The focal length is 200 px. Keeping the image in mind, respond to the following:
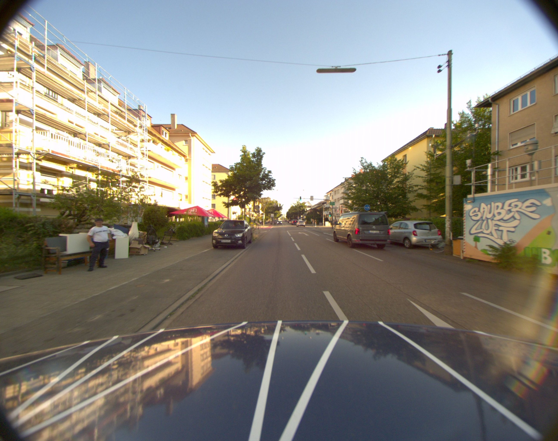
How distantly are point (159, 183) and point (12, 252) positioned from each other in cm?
1916

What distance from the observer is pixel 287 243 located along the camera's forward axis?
14.0 metres

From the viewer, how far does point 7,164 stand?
31.9ft

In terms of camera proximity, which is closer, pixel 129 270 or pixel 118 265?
pixel 129 270

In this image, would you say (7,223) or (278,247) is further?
(278,247)

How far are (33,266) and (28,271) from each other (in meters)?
0.32

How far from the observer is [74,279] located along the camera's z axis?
542 cm

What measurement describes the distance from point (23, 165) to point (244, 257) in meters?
12.2

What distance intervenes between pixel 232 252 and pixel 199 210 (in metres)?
13.1

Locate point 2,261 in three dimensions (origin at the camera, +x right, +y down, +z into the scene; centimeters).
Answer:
(-723, 100, 511)

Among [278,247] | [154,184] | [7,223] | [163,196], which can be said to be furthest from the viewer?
[163,196]

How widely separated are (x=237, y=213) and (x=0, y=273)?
5788cm

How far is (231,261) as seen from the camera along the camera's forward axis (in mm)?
8192

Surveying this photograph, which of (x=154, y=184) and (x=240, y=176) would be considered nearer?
(x=240, y=176)

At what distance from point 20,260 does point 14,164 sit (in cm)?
705

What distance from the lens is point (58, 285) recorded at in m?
4.95

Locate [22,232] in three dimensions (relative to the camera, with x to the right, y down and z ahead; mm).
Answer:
(-7646, 279, 5828)

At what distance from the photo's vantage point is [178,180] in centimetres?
2564

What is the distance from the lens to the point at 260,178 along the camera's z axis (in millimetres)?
13352

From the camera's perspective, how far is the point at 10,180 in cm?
972

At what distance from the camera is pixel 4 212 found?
21.1ft

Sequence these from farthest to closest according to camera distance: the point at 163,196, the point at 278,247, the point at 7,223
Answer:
1. the point at 163,196
2. the point at 278,247
3. the point at 7,223

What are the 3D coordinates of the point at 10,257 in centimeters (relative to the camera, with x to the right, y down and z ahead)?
(-726, 93, 527)
